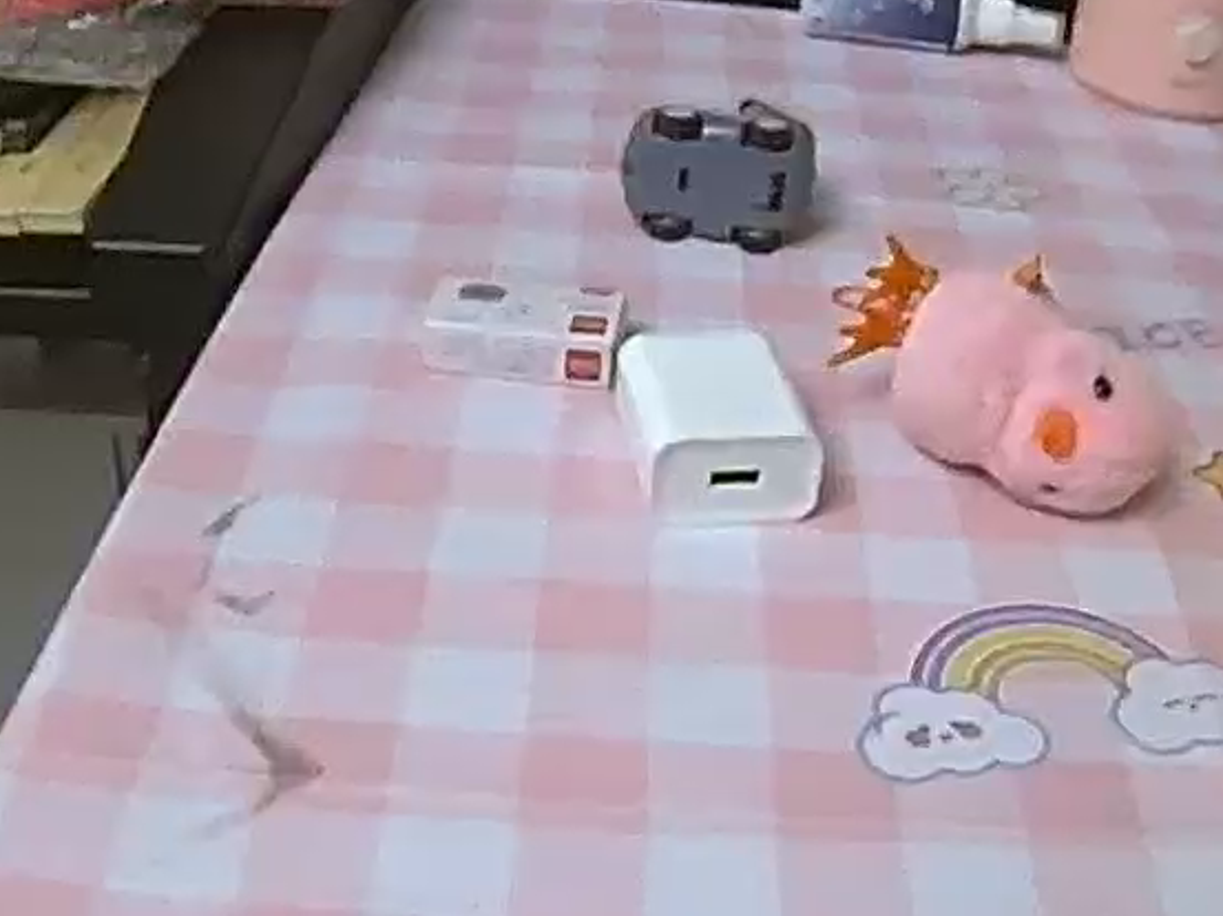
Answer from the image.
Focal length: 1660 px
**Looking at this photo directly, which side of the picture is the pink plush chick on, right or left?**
right

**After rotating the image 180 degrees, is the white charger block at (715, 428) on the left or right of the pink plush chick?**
right

